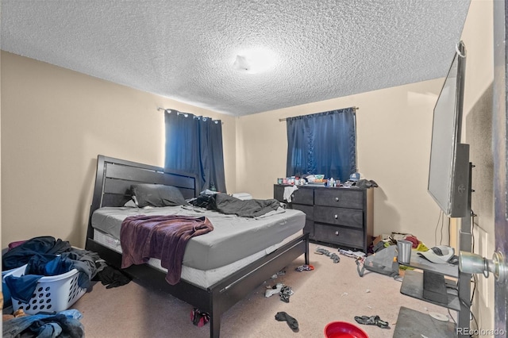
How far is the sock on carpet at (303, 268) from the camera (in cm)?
266.8
